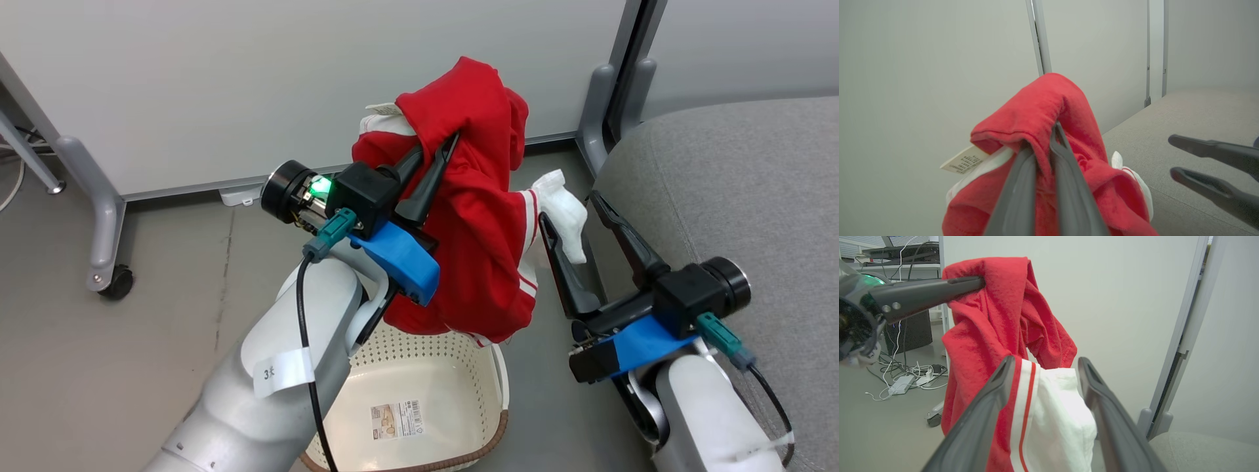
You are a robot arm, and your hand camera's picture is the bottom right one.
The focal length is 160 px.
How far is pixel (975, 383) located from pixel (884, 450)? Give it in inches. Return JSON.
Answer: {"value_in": 35.8}
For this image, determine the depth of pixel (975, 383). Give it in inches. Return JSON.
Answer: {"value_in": 4.5}
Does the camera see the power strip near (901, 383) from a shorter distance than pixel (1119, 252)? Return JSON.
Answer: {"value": false}
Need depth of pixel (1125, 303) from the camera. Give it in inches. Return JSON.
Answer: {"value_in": 22.6}
